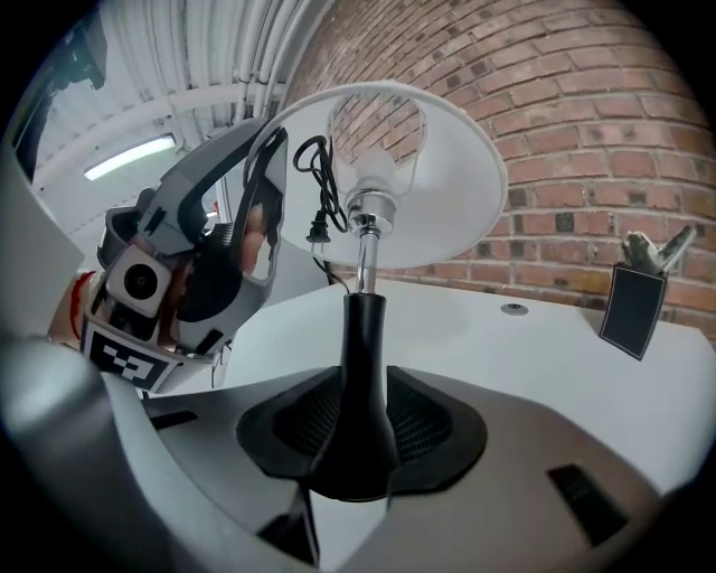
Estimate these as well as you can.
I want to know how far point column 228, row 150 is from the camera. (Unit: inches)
2.6 in
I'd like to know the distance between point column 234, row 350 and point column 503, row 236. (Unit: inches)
28.9 in
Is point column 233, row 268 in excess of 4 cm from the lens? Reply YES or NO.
YES
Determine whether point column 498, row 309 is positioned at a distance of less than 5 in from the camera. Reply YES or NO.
NO
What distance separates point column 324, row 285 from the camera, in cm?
113.5 cm
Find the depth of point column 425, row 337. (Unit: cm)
29.1 cm
